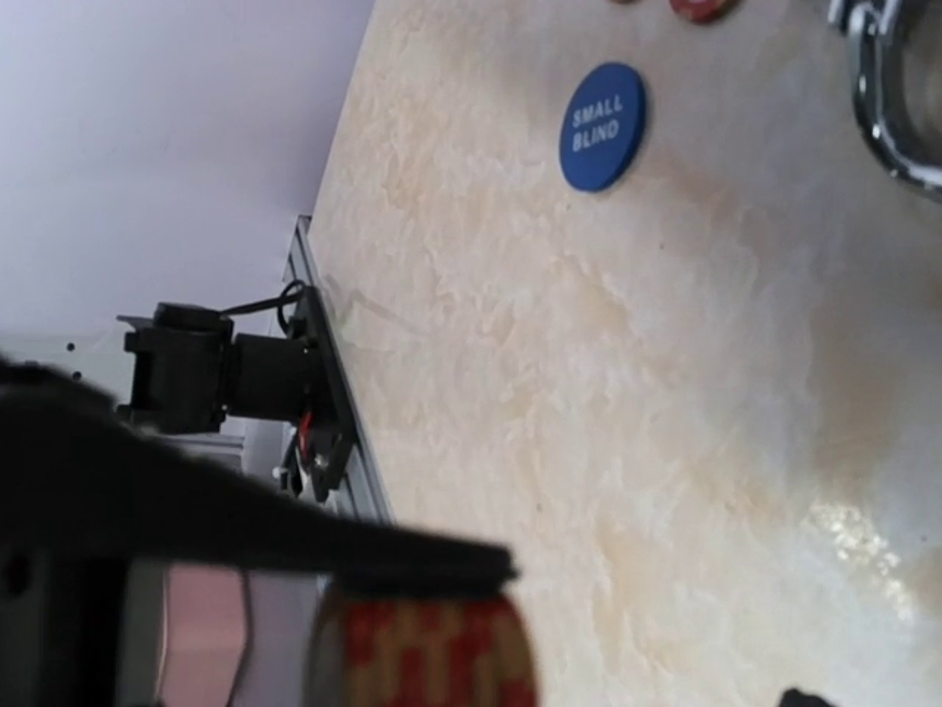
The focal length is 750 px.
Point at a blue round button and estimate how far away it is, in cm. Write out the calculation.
Position in the image: (604, 124)
Edges: (587, 190), (619, 64)
Apparent span = √((619 - 587)² + (190 - 64)²) = 130 px
Physical span ≈ 4.7 cm
Distance = focal length · physical span / apparent span = 750 · 4.7 / 130 = 27.1 cm
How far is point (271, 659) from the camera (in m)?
0.632
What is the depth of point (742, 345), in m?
0.193
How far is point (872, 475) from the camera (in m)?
0.152
